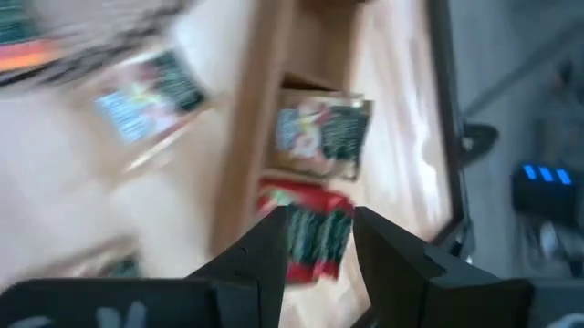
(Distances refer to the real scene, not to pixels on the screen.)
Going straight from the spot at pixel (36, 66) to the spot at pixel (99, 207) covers nine centimetres.
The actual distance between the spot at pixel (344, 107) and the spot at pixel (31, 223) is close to twenty-two centimetres.
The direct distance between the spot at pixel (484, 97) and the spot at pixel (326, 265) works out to two hundred sixty-eight centimetres.
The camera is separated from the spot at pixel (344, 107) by twenty-three centimetres.
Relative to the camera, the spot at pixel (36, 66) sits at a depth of sixteen centimetres.
